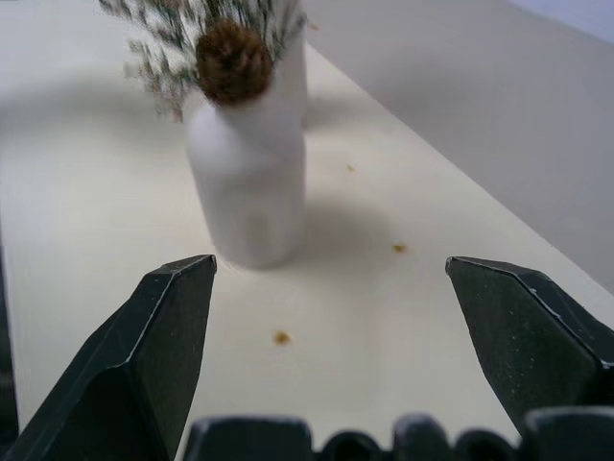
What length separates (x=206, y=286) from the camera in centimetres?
9.8

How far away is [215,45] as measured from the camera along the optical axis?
16.1 centimetres

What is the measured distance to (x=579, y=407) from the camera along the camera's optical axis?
0.061 meters

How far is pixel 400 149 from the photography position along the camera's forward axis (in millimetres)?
346

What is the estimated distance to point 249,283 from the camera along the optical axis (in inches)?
10.20

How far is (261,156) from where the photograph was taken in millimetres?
204

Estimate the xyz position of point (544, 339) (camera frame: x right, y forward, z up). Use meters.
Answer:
(0.044, 0.068, -0.020)

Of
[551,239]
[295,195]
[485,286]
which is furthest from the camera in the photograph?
[551,239]

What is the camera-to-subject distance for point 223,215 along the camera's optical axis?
9.23 inches

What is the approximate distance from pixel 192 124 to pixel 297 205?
0.271ft

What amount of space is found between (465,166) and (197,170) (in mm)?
238

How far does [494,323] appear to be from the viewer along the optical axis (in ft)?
0.272

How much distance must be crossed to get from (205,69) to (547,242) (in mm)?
274

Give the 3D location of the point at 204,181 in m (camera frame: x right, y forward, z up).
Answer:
(-0.056, 0.218, 0.028)

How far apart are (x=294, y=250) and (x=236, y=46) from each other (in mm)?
148

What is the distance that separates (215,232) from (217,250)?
0.020 meters

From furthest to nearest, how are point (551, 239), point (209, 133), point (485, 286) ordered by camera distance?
point (551, 239), point (209, 133), point (485, 286)

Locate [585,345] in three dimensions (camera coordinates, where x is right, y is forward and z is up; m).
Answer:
(0.046, 0.060, -0.019)

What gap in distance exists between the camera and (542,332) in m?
0.068

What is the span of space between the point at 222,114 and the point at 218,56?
0.033 meters

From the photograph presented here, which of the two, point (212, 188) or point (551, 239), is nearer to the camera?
point (212, 188)

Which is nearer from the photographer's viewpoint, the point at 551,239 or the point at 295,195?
the point at 295,195

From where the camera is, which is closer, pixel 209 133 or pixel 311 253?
pixel 209 133
